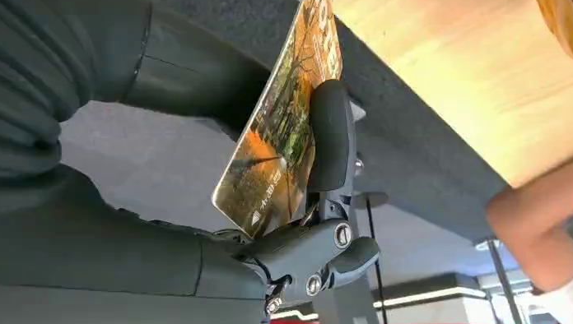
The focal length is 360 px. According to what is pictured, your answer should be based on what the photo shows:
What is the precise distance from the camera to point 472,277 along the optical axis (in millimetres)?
5161

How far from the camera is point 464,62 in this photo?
284mm

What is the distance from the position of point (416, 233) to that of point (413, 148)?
5.462 feet

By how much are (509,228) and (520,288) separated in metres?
5.170

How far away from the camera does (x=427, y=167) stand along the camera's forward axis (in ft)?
7.005

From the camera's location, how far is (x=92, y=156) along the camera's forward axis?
6.120 ft

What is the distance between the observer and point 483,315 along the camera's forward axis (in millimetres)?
4750

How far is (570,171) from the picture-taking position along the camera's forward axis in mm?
444

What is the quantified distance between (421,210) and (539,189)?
2.435 m

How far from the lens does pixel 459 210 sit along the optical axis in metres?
2.844

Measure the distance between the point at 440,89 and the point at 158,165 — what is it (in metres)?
1.864

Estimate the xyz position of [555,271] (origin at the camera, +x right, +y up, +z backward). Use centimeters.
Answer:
(42.6, -17.4, -53.6)

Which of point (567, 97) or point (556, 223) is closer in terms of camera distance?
point (567, 97)

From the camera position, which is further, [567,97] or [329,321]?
[329,321]

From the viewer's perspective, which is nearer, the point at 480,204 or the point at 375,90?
the point at 375,90

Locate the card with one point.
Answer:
(286, 126)

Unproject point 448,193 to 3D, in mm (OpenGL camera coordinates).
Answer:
(1179, -231, -2524)

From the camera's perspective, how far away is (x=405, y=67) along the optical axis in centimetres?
28.7
